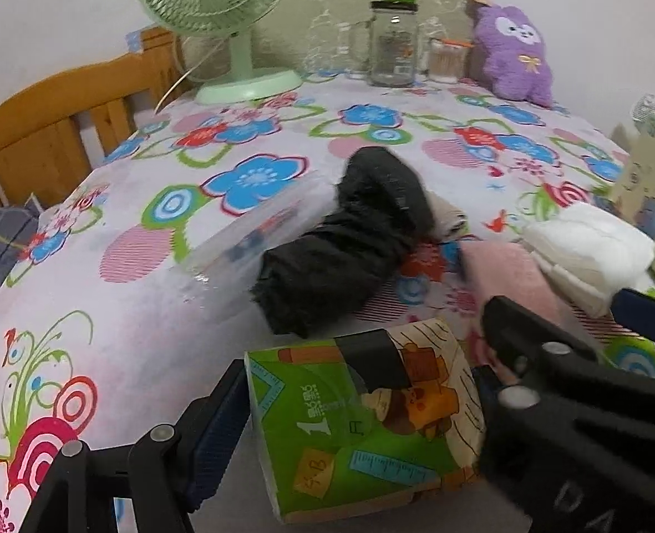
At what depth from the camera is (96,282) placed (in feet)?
0.583

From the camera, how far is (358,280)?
142mm

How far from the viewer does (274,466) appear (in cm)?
7.7

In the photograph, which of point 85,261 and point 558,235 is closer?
point 558,235

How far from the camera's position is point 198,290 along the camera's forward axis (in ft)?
0.505

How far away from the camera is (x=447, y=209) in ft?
0.615

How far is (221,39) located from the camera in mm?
510

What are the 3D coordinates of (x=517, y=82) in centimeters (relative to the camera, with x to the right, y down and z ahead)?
(29.9, -30.3, 43.1)

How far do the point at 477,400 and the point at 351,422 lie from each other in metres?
0.042

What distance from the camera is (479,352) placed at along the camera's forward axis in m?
0.134

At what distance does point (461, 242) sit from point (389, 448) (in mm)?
124

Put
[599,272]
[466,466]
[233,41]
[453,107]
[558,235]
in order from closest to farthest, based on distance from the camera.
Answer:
[466,466]
[599,272]
[558,235]
[453,107]
[233,41]

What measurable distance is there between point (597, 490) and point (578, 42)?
2.772ft

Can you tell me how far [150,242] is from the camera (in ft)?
0.666

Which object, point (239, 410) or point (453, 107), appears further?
point (453, 107)

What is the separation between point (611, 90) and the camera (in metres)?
0.526

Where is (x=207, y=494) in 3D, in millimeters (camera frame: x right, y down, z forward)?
(-29, 52, 63)

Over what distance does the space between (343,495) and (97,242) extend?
23.1cm

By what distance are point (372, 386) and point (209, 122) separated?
0.385 m

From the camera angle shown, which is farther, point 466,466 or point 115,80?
point 115,80

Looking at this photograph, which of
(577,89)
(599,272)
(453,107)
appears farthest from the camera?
(577,89)

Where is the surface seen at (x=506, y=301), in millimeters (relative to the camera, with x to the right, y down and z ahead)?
(59, 11, 102)

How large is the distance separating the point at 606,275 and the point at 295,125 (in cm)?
31.5
